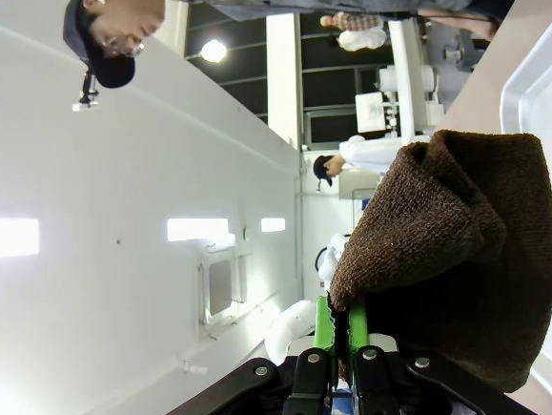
Question: From the camera's point of view, which is nearer: the surface at (214, 141) or the surface at (218, 33)?
Answer: surface at (214, 141)

Question: Order the surface at (255, 344) and the surface at (531, 24) by distance to the camera: which is closest?
Answer: surface at (531, 24)

Question: What's the z-distance of the surface at (191, 332) from the camera? [m] Digits only.
Answer: 2.76

Question: Does the camera see the surface at (252, 194) at a greater distance than the surface at (72, 407)?
Answer: Yes

Question: Distance between the surface at (252, 194) and the surface at (191, 332) please
[m] Digits only.
Answer: 2.01

